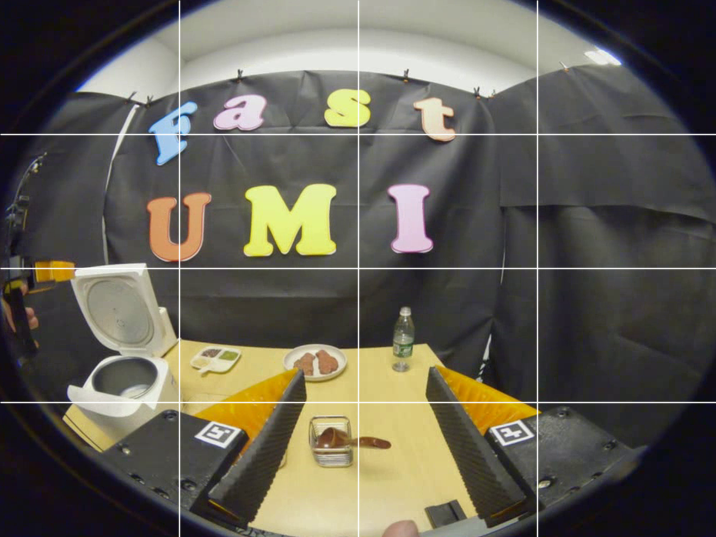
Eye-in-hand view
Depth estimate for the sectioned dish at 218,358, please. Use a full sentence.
From the lens, the sectioned dish at 218,358 is about 0.697 m away.

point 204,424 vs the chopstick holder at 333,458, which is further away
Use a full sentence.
Comparing the chopstick holder at 333,458 and point 204,424, the more distant object is the chopstick holder at 333,458.

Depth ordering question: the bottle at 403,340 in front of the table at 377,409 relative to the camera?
nope

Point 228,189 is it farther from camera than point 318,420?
yep

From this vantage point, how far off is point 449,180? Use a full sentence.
The camera sees point 449,180 at a depth of 0.986 m.

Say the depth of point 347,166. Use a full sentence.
The distance from the camera to point 347,166 is 0.965 m.

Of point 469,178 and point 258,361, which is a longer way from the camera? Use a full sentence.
Of point 469,178 and point 258,361, the camera is farther from point 469,178.

